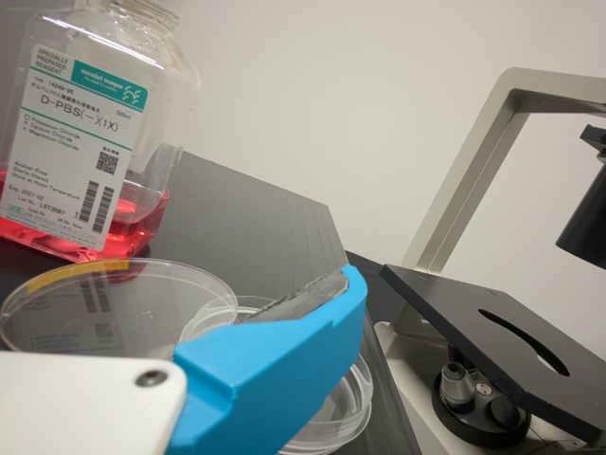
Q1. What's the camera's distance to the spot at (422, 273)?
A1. 30.8 cm

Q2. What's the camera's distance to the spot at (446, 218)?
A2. 30.8 cm

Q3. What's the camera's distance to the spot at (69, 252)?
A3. 21.2 cm

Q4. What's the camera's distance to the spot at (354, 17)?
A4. 72.4 cm

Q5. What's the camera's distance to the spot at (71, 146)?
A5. 20.1 cm

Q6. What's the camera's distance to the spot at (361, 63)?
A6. 73.6 cm

